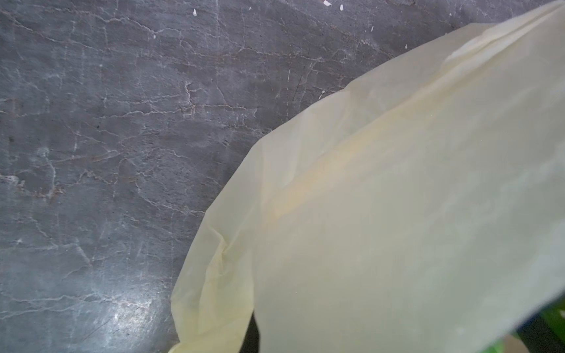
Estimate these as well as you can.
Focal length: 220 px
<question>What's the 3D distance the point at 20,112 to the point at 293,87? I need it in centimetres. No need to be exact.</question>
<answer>approximately 17 centimetres</answer>
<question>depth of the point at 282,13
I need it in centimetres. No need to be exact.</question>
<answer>approximately 17 centimetres</answer>
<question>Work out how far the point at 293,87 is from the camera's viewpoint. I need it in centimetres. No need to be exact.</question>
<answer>approximately 17 centimetres</answer>
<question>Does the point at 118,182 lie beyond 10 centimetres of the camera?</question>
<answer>yes</answer>
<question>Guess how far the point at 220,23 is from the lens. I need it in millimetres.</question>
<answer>approximately 156 millimetres</answer>
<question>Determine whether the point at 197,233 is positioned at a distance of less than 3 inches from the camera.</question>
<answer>no</answer>
